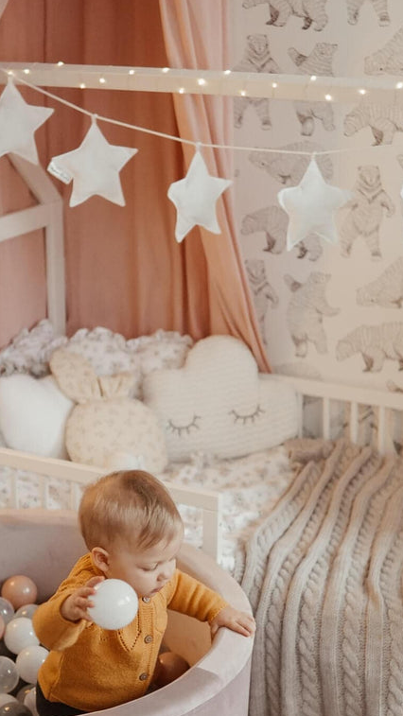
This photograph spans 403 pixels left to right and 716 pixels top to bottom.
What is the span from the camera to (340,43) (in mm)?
3065

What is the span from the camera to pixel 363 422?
3.27m

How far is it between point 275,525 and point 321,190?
0.79 metres

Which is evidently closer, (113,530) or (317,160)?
(113,530)

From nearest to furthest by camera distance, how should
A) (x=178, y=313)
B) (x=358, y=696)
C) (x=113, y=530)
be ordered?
(x=113, y=530) < (x=358, y=696) < (x=178, y=313)

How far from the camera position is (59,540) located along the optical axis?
2.53 meters

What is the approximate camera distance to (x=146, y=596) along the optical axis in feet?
6.49

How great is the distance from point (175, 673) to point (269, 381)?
1213 mm

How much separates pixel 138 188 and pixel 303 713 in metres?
1.62

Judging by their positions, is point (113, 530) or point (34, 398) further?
point (34, 398)

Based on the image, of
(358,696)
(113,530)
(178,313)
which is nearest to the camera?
(113,530)

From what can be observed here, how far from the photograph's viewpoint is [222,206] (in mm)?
3123

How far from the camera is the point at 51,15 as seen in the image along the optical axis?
3242 millimetres

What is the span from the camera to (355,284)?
10.6 ft

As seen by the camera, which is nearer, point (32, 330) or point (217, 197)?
point (217, 197)

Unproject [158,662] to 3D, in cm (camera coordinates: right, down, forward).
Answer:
(-8, 59, 219)

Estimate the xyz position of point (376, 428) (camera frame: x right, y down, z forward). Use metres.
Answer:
(0.50, 0.20, 3.24)

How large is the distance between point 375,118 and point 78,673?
175cm

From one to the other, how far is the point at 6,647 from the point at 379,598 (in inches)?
32.1

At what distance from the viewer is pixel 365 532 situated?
2722mm

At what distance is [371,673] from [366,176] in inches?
54.1

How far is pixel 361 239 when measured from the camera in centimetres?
318

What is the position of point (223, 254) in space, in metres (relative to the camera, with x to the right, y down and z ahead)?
(0.06, -0.28, 3.15)
